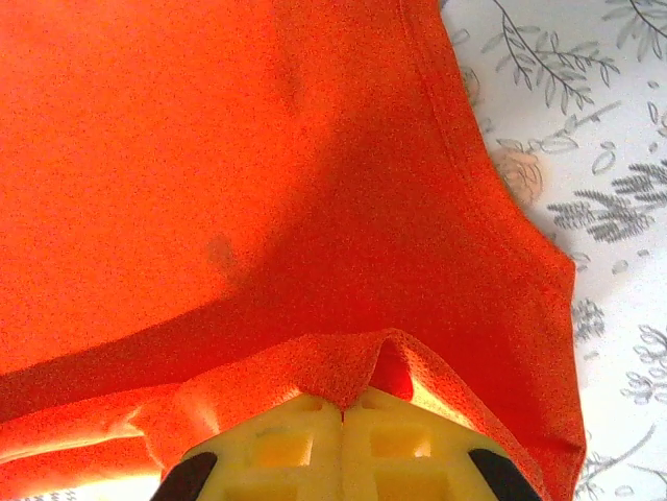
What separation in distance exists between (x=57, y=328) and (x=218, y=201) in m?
0.14

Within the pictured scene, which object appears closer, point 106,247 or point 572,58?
point 572,58

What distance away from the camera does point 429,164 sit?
0.17m

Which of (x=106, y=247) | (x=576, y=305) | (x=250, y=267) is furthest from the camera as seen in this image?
(x=106, y=247)

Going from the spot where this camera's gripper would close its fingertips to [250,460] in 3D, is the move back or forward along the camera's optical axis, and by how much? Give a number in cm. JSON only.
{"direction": "back", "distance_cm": 3.0}

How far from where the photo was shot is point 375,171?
6.90 inches

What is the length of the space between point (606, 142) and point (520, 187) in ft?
0.10

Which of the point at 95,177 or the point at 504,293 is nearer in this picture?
the point at 504,293

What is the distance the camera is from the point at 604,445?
0.17 m

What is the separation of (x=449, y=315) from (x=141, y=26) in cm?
19.6

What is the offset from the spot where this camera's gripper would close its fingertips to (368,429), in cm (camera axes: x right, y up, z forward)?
(0.4, 0.5, -2.3)

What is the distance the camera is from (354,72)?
0.17m

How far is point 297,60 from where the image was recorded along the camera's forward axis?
0.17 metres

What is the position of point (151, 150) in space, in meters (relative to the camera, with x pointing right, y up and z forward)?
(-0.095, 0.051, 0.207)

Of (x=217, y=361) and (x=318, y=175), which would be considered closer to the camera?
(x=318, y=175)

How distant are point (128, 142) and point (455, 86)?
0.16 metres

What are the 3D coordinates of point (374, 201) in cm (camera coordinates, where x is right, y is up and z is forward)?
(1.7, 2.1, 17.8)

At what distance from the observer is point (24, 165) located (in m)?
0.23

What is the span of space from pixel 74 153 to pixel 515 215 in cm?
22.7

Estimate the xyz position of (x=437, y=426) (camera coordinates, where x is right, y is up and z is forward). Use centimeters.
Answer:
(1.7, -3.1, 7.0)

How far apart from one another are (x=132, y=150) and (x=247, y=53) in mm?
81

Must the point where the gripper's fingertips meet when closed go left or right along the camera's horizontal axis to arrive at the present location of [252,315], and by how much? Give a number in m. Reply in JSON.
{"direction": "left", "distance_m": 0.044}

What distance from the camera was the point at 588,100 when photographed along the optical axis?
144 millimetres

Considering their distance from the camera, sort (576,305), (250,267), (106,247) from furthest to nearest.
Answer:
(106,247)
(250,267)
(576,305)

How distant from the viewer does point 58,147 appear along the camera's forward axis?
222 mm

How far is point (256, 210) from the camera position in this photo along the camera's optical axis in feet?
0.65

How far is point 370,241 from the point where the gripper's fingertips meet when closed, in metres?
0.10
